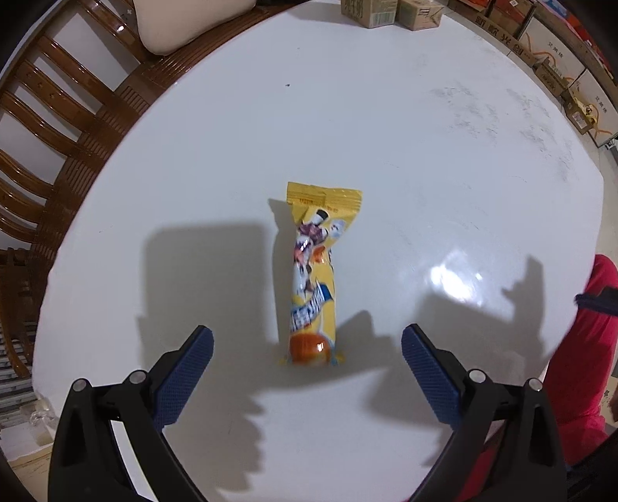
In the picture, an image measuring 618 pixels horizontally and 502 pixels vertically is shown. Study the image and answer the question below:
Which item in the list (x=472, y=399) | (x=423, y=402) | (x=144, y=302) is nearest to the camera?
(x=472, y=399)

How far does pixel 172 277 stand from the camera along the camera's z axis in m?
0.157

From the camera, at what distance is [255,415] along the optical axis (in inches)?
5.50

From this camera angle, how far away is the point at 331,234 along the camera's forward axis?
4.84 inches

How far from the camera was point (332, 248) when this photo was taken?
0.481 ft

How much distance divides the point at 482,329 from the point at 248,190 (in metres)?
0.193

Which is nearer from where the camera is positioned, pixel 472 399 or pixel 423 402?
pixel 472 399

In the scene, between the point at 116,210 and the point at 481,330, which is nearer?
the point at 481,330

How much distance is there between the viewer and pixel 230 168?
16.1 cm

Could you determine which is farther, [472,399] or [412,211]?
[412,211]

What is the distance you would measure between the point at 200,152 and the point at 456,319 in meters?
0.226

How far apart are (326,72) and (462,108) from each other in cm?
12.1

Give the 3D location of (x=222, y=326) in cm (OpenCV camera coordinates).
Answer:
(-5.9, 5.1, 14.9)

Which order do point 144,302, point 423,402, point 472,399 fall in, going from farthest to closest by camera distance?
point 144,302, point 423,402, point 472,399

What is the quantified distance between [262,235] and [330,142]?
3.14 inches

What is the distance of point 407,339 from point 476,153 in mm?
151

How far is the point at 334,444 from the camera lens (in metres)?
0.131

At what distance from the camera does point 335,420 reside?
0.134 metres

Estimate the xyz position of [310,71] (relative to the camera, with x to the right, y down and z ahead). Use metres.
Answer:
(0.002, -0.157, 0.165)

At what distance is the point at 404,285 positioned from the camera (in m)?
0.140

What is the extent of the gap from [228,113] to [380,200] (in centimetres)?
14.2

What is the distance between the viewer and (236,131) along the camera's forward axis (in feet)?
0.541

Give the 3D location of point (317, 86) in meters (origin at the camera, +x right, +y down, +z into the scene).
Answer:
(0.007, -0.134, 0.162)
